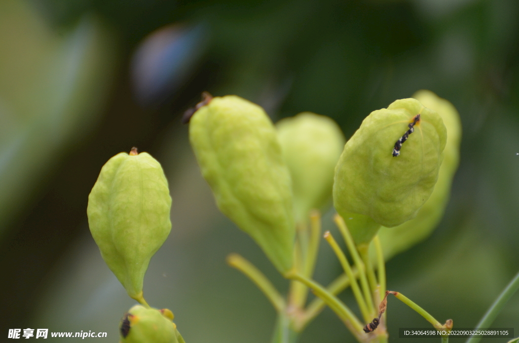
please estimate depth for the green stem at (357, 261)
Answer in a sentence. The camera is separated from the green stem at (357, 261) by 9.6 centimeters.
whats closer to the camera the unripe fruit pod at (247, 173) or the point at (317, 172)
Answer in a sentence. Measured from the camera, the closer of the unripe fruit pod at (247, 173) and the point at (317, 172) is the unripe fruit pod at (247, 173).
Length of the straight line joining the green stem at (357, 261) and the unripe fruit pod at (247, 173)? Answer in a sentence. In the real scene, the green stem at (357, 261) and the unripe fruit pod at (247, 173) are separated by 2.1 centimeters, point to point.
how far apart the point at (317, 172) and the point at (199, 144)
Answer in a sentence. Between the point at (317, 172) and the point at (199, 144), the distance is 3.3 centimeters.
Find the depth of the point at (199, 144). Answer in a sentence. Looking through the camera, the point at (199, 144) is about 9.5 centimeters away.
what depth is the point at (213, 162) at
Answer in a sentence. From the look of it, the point at (213, 162) is 9.4 centimeters from the camera.
